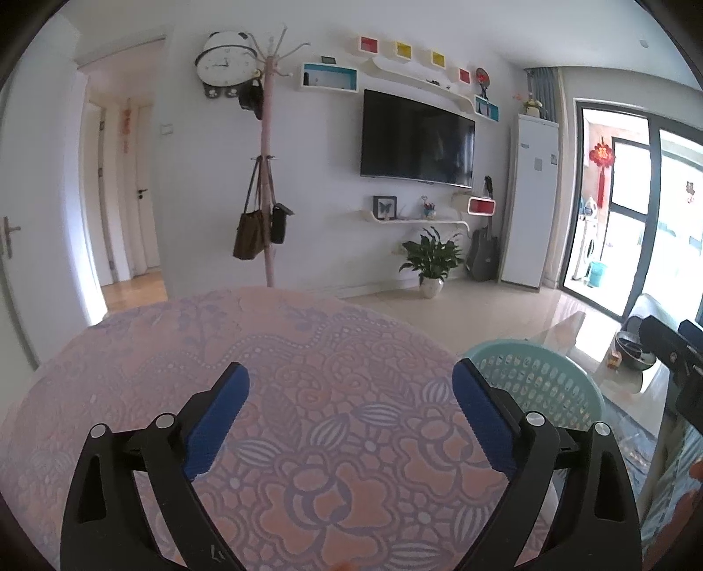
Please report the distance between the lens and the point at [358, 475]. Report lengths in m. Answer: Approximately 0.148 m.
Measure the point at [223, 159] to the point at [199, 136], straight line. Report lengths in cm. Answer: Best guess: 22.2 cm.
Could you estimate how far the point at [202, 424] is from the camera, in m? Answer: It's about 0.069 m away.
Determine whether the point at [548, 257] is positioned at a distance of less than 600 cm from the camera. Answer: yes
